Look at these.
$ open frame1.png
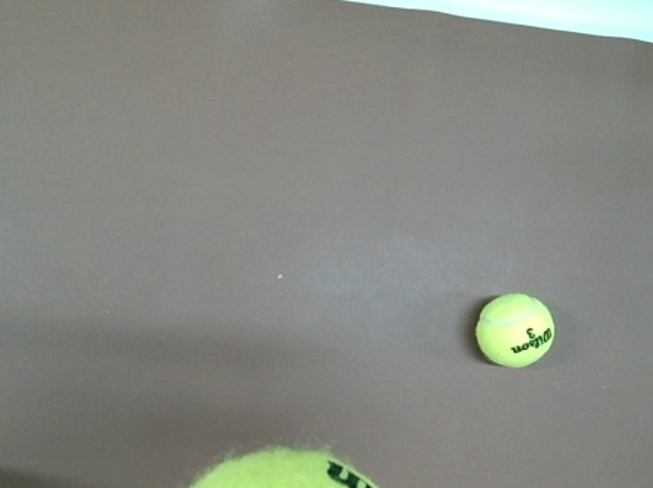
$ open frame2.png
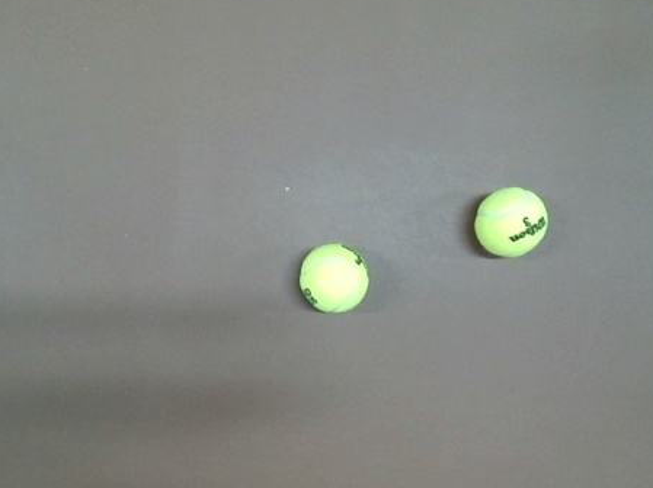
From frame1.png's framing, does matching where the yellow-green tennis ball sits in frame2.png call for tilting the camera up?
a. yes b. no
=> b
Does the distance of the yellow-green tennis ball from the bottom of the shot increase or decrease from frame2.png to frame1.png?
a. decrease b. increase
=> a
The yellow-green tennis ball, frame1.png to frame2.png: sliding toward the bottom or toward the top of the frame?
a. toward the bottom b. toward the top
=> b
